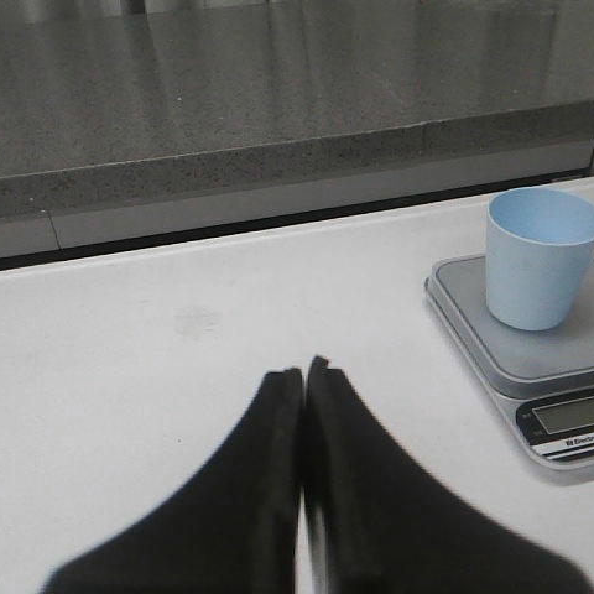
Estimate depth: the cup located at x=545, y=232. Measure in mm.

451

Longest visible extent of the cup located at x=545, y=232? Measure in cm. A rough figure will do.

10

